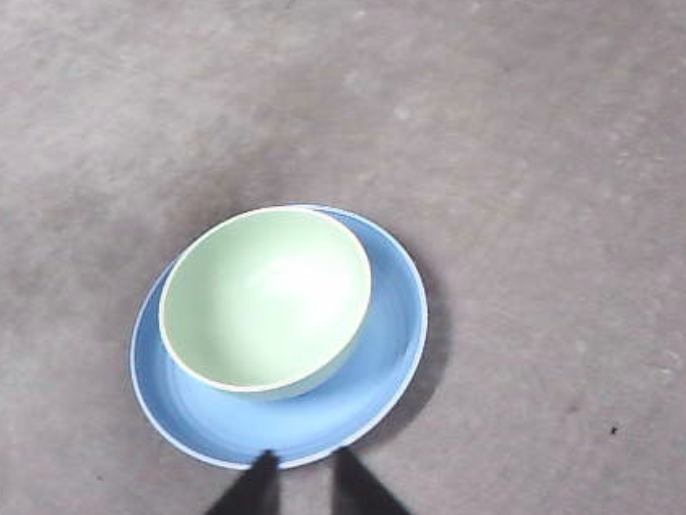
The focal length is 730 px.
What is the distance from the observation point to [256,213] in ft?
1.59

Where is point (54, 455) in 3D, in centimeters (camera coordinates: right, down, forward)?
(-19.2, 13.2, 47.4)

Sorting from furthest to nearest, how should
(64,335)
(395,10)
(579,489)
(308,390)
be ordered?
(395,10) → (64,335) → (308,390) → (579,489)

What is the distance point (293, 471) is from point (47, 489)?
0.16m

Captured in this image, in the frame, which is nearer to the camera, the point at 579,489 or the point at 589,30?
the point at 579,489

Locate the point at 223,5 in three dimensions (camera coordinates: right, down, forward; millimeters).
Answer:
(-117, -245, 726)

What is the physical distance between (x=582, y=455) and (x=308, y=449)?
6.15 inches

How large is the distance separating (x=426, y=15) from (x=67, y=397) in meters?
0.43

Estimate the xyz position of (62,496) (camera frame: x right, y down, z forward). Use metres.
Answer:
(-0.180, 0.154, 0.456)

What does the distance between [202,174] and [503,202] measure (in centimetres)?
24.1

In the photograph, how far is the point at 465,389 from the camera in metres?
0.45

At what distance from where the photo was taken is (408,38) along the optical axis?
0.65 metres

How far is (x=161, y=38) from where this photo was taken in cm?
71.5

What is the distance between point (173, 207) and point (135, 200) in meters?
0.04

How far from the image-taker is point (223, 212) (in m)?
0.57

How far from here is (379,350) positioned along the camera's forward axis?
469 mm

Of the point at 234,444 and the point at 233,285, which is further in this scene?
the point at 233,285

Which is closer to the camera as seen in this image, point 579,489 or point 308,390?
point 579,489

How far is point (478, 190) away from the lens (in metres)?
0.54

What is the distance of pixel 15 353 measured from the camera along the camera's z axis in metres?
0.53

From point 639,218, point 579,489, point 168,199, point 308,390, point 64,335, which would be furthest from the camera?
point 168,199

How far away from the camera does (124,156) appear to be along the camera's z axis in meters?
0.63

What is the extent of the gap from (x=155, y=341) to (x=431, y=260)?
199 mm
